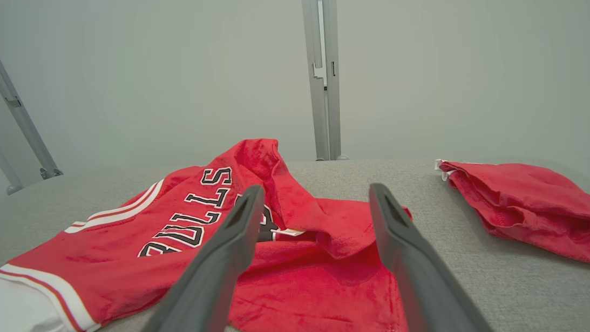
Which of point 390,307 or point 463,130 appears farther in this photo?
point 463,130

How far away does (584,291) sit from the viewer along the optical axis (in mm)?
199

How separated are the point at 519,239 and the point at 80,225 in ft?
1.612

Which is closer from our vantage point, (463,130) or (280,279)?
(280,279)

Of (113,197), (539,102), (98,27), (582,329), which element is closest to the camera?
(582,329)

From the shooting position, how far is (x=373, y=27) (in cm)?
62.6

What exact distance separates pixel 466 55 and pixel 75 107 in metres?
1.143

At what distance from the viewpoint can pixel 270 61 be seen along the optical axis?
70.0 cm

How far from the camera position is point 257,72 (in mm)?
718

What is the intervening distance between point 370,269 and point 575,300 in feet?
0.547

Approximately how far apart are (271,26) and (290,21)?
4.9 cm

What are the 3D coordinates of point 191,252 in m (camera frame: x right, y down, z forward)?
(-0.097, 0.082, 0.252)

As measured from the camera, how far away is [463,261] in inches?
9.52

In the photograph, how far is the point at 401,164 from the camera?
43.9 centimetres

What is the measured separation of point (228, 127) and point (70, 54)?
0.505 meters

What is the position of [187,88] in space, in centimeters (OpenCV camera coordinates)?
(-30.4, -22.1, 77.2)

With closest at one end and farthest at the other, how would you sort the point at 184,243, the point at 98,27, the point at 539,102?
the point at 184,243, the point at 539,102, the point at 98,27

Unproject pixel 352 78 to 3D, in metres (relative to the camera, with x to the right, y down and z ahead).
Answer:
(0.150, -0.226, 0.685)

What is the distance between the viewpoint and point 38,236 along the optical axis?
362 mm

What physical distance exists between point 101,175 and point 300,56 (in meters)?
0.521

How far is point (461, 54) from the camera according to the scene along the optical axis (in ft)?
2.019

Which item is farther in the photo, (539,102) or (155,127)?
(155,127)

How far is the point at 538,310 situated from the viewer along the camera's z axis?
19.3 centimetres
